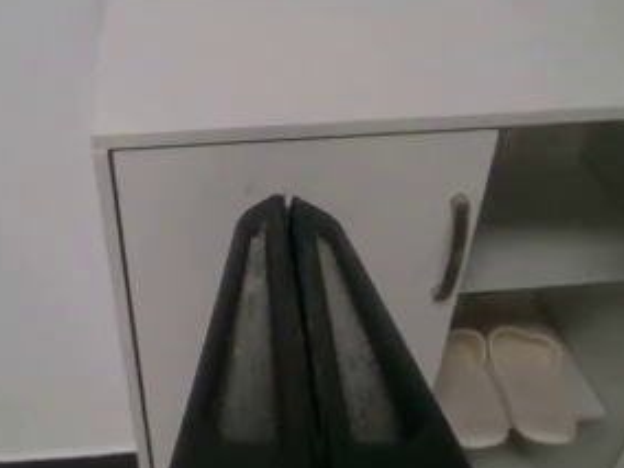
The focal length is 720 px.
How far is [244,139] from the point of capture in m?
0.41

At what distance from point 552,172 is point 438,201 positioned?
1.131 ft

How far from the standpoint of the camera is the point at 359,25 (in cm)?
53.0

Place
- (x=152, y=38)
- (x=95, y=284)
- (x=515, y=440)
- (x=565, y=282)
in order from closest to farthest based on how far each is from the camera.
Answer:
(x=152, y=38), (x=565, y=282), (x=95, y=284), (x=515, y=440)

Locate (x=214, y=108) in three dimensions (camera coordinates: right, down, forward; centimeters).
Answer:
(-5.7, -7.2, 41.7)

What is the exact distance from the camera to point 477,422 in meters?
0.74

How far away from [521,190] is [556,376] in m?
0.21

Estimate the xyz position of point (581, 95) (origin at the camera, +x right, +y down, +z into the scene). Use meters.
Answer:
(0.160, -0.083, 0.459)

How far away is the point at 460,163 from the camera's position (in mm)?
456

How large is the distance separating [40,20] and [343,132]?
0.34 metres

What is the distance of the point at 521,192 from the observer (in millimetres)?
740

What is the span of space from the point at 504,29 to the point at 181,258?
0.926 ft

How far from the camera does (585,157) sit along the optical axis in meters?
0.79

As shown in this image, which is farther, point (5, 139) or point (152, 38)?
point (5, 139)

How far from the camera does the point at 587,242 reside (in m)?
0.68

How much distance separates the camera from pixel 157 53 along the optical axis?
0.48 metres

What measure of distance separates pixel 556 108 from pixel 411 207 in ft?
0.33

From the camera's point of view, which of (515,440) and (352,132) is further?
(515,440)

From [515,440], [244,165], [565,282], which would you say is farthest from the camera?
[515,440]

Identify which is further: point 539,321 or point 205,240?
point 539,321

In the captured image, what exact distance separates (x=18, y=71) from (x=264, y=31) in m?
0.26

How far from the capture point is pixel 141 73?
0.45m

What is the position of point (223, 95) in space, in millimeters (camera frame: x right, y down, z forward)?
(-54, -82, 430)
